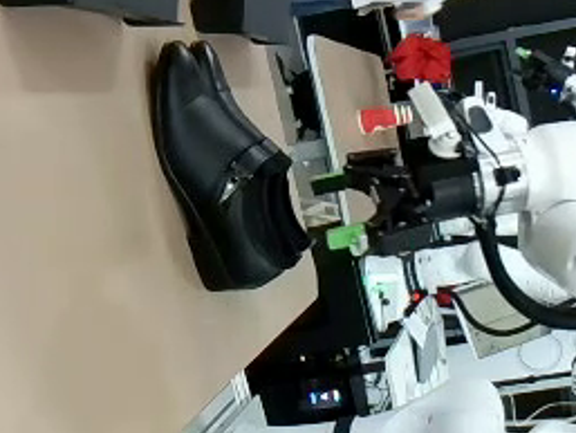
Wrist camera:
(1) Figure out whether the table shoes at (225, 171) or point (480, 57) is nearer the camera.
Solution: table shoes at (225, 171)
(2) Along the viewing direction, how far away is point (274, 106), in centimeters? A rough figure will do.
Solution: 123
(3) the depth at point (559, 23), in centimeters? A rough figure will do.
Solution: 398
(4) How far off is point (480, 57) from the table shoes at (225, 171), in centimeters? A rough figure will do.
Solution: 364
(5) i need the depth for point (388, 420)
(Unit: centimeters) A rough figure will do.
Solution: 109
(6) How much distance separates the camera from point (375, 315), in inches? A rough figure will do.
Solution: 84
